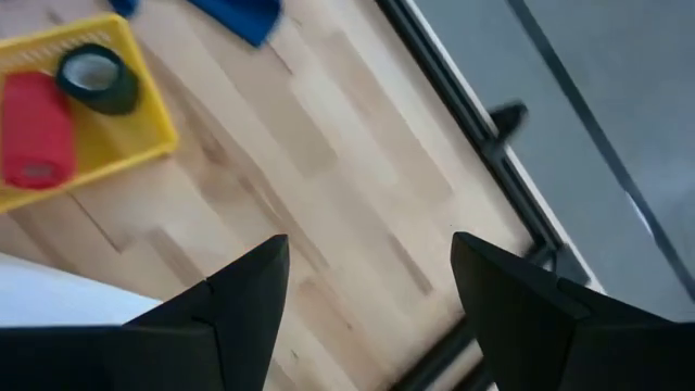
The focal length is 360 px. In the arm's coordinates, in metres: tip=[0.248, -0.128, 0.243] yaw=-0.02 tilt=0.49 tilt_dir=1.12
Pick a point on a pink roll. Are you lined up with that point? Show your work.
Pink roll: pixel (39, 129)
Where the gripper would land: (298, 232)
Error right in the picture ≈ -0.192 m
Error up in the picture ≈ 0.074 m
Picture right, in the arm's axes = (cos(yaw), sin(yaw)) = (cos(-0.02), sin(-0.02)) = (1.000, -0.020)
Picture up, in the arm's axes = (-sin(yaw), cos(yaw)) = (0.020, 1.000)
Move = error right × picture right + error up × picture up = -0.192 × (1.000, -0.020) + 0.074 × (0.020, 1.000) = (-0.191, 0.078) m
New position = tip + move = (0.248, -0.128) + (-0.191, 0.078) = (0.057, -0.050) m
Length of the move = √((-0.191)² + 0.078²) = 0.206 m
Lined up (within 0.02 m)? 0.206 ≥ 0.02, so no
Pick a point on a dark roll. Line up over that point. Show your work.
Dark roll: pixel (98, 79)
Where the gripper would land: (298, 232)
Error right in the picture ≈ -0.164 m
Error up in the picture ≈ 0.121 m
Picture right, in the arm's axes = (cos(yaw), sin(yaw)) = (cos(-0.02), sin(-0.02)) = (1.000, -0.020)
Picture up, in the arm's axes = (-sin(yaw), cos(yaw)) = (0.020, 1.000)
Move = error right × picture right + error up × picture up = -0.164 × (1.000, -0.020) + 0.121 × (0.020, 1.000) = (-0.162, 0.124) m
New position = tip + move = (0.248, -0.128) + (-0.162, 0.124) = (0.086, -0.004) m
Length of the move = √((-0.162)² + 0.124²) = 0.204 m
Already lined up (within 0.02 m)? 0.204 ≥ 0.02, so no
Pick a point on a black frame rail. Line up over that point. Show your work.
Black frame rail: pixel (477, 141)
Where the gripper would land: (298, 232)
Error right in the picture ≈ 0.215 m
Error up in the picture ≈ 0.110 m
Picture right, in the arm's axes = (cos(yaw), sin(yaw)) = (cos(-0.02), sin(-0.02)) = (1.000, -0.020)
Picture up, in the arm's axes = (-sin(yaw), cos(yaw)) = (0.020, 1.000)
Move = error right × picture right + error up × picture up = 0.215 × (1.000, -0.020) + 0.110 × (0.020, 1.000) = (0.217, 0.106) m
New position = tip + move = (0.248, -0.128) + (0.217, 0.106) = (0.465, -0.022) m
Length of the move = √(0.217² + 0.106²) = 0.242 m
Already lined up (within 0.02 m)? 0.242 ≥ 0.02, so no
